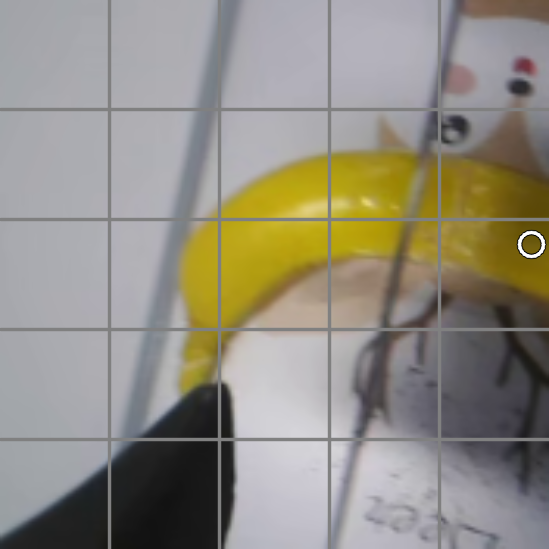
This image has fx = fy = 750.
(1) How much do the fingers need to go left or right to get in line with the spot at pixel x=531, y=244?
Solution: right 0.041 metres
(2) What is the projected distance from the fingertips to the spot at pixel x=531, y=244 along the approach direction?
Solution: 0.106 metres
